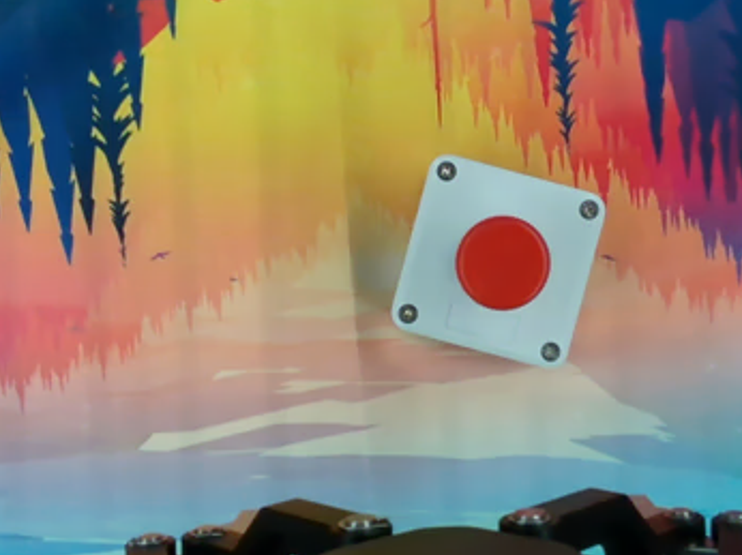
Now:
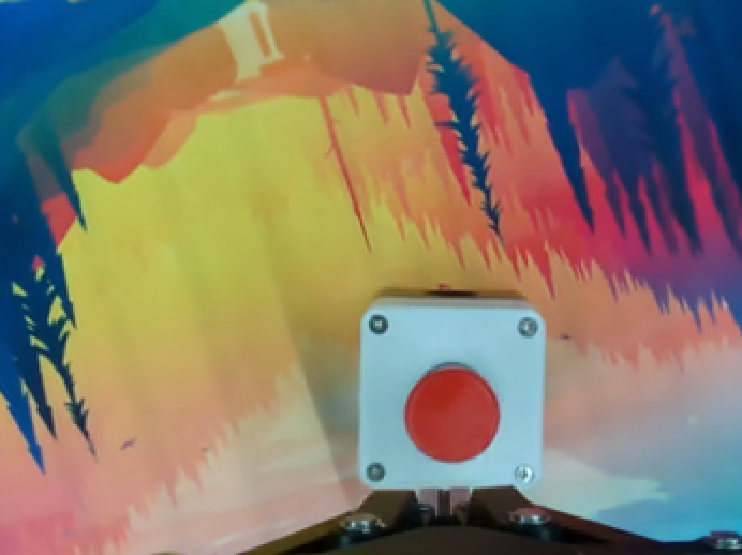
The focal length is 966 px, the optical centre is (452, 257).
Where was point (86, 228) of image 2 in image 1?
[175, 35]
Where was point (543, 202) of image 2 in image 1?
[617, 122]
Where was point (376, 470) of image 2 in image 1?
[408, 312]
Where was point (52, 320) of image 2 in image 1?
[118, 116]
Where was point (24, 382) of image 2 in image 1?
[74, 170]
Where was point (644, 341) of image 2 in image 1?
[682, 279]
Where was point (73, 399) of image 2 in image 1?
[118, 199]
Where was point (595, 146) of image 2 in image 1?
[680, 80]
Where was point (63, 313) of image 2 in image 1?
[130, 113]
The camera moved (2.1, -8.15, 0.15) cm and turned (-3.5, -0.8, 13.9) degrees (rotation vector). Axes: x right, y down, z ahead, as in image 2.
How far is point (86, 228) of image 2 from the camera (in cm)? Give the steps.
In image 1: (175, 35)
Lens distortion: small
With the camera's turn undone = (175, 35) rotated by (3.5, 0.8, -13.9) degrees = (133, 46)
Shift in y = 46 - 228 = -182 px
Pixels from centre = 46 - 257 = -211 px
Depth = (focal length × move down - pixels from centre × move ahead) / shift = (966 × (-8.15) - (-211) × 0.15) / (-182) = (-7872.9 - (-31.65)) / (-182) = -7841.25 / (-182) = 43.1 cm
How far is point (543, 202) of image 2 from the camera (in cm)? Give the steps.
In image 1: (617, 122)
Lens distortion: small
With the camera's turn undone = (617, 122) rotated by (3.5, 0.8, -13.9) degrees = (588, 23)
Shift in y = 23 - 202 = -179 px
Pixels from centre = 23 - 257 = -234 px
Depth = (focal length × move down - pixels from centre × move ahead) / shift = (966 × (-8.15) - (-234) × 0.15) / (-179) = (-7872.9 - (-35.1)) / (-179) = -7837.8 / (-179) = 43.8 cm
